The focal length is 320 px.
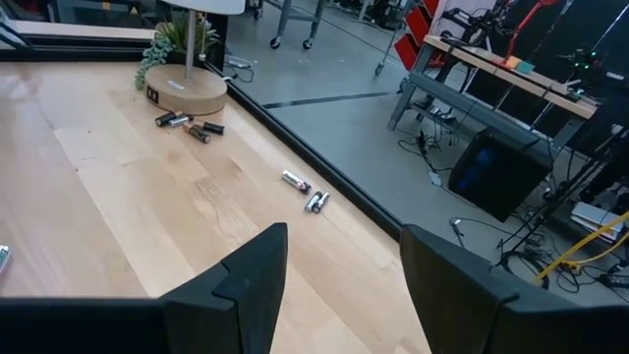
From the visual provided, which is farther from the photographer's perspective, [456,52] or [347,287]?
[456,52]

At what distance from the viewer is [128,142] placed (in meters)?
0.447

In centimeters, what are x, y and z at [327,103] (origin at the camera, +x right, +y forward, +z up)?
(9.9, 295.0, 68.6)

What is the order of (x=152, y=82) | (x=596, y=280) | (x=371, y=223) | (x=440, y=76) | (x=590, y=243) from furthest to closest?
(x=440, y=76) → (x=590, y=243) → (x=596, y=280) → (x=152, y=82) → (x=371, y=223)

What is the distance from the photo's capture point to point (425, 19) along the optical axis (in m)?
3.056

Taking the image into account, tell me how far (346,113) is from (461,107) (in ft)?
3.135

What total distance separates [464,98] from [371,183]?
1.075 meters

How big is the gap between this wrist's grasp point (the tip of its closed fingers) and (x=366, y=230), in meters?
0.354

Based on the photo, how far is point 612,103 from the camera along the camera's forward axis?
2036 millimetres

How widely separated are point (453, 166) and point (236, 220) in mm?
2583

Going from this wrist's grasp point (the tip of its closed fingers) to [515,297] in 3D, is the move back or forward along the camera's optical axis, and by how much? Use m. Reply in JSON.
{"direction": "back", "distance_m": 0.049}

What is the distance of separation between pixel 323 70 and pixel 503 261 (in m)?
2.674

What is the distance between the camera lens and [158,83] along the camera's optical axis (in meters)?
0.539

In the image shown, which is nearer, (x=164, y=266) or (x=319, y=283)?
(x=164, y=266)

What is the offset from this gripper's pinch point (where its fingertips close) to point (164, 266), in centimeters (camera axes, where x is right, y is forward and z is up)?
(-16.4, 20.9, -7.1)

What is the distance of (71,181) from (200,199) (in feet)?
0.473

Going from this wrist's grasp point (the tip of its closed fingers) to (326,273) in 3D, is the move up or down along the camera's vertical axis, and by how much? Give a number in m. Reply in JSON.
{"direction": "down", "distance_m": 0.094}

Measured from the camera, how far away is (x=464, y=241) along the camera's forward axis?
192.1 cm

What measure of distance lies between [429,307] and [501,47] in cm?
299.0

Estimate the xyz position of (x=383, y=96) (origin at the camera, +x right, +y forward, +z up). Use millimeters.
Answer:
(747, 3565, 907)

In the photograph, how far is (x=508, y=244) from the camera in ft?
6.677

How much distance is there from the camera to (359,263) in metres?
0.401

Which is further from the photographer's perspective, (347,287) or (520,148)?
(520,148)

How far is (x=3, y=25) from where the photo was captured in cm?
52.3

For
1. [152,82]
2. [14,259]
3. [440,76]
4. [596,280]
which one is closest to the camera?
[14,259]

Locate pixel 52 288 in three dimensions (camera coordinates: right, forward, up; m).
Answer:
(-0.228, 0.272, -0.095)

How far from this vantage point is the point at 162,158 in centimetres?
44.2
